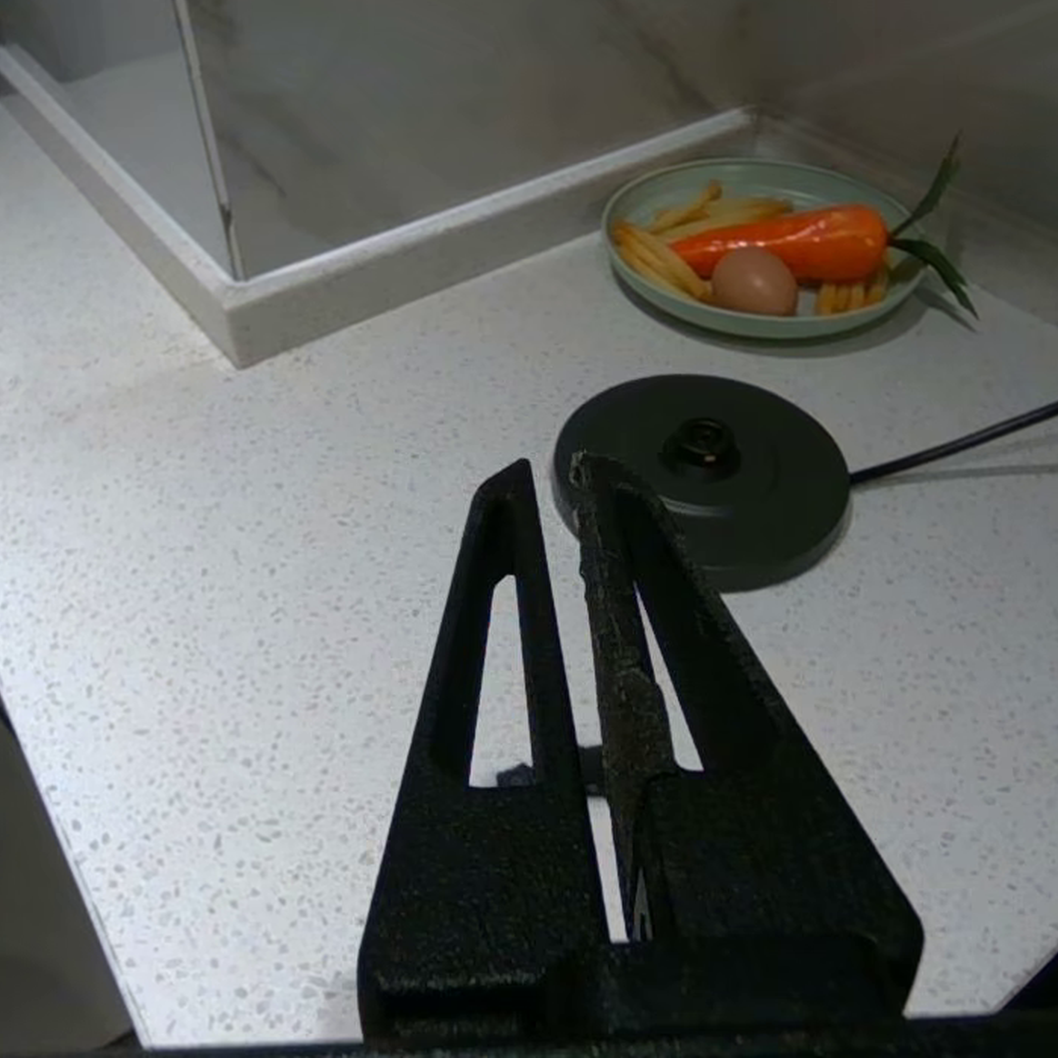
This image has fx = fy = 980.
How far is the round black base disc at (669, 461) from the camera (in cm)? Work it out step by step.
True size ≈ 14.5 cm
Endpoints: (564, 421), (847, 529)
Apparent size = √((847 - 564)² + (529 - 421)²) = 303 px
Distance = focal length · true size / apparent size = 980 · 14.5 / 303 = 46.9 cm
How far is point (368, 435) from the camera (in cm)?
51.1
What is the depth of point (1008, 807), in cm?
35.8
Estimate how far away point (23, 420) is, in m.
0.523
